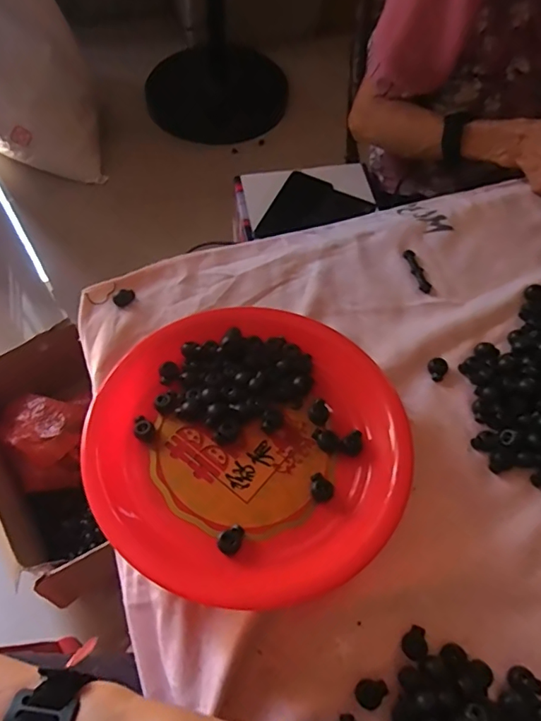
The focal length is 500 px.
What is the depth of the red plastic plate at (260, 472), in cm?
43.7
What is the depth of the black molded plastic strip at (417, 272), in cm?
54.2
